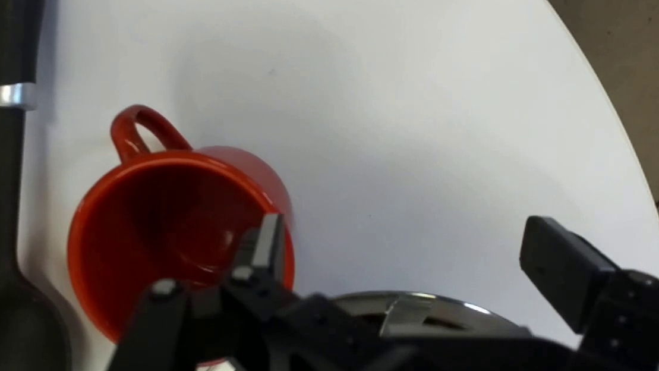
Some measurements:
* **distance from camera to point column 233, row 5:** 23 cm
* **further back: point column 601, row 208 or point column 645, row 162:** Point column 645, row 162
* **distance from camera to point column 622, row 305:** 10 cm
